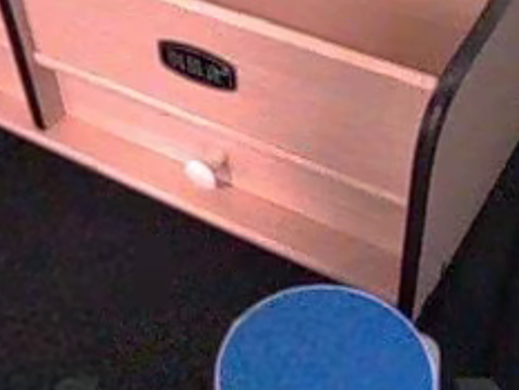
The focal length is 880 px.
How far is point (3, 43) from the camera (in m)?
0.347
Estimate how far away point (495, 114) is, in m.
0.282
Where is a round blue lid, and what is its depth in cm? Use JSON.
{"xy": [326, 384], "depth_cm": 21.2}
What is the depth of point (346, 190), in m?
0.286
